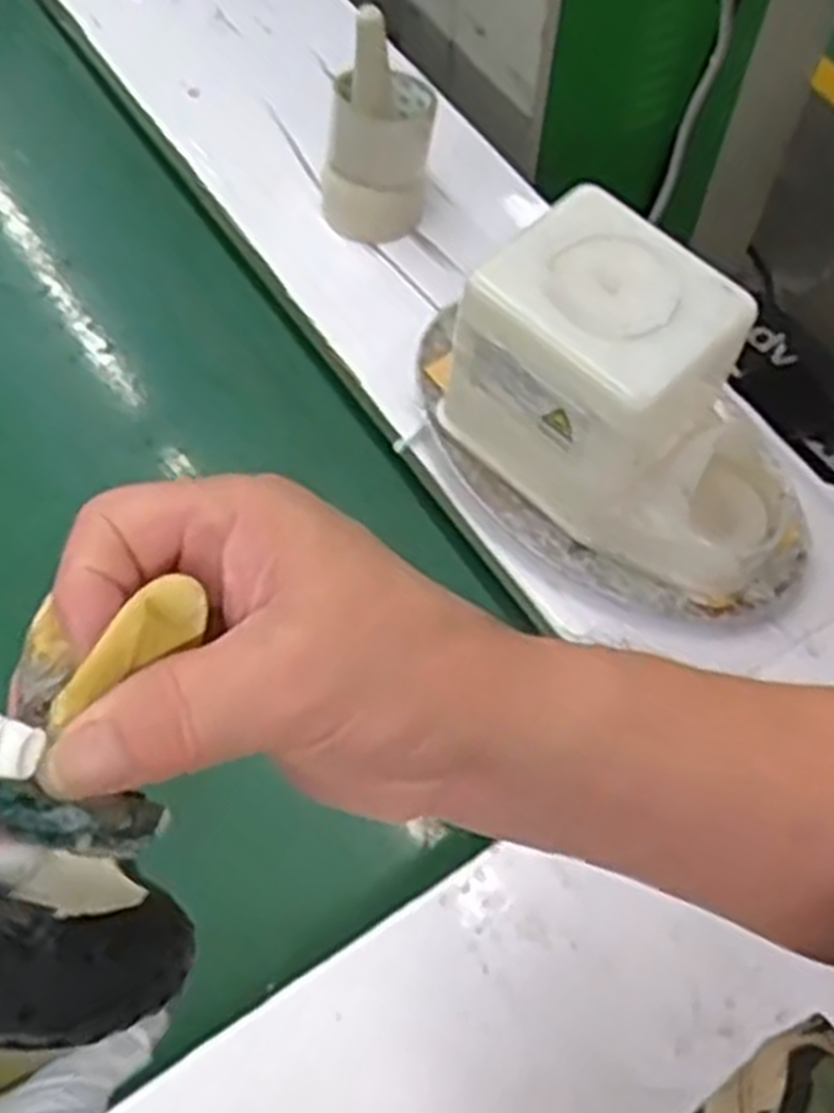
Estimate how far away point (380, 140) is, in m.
0.847
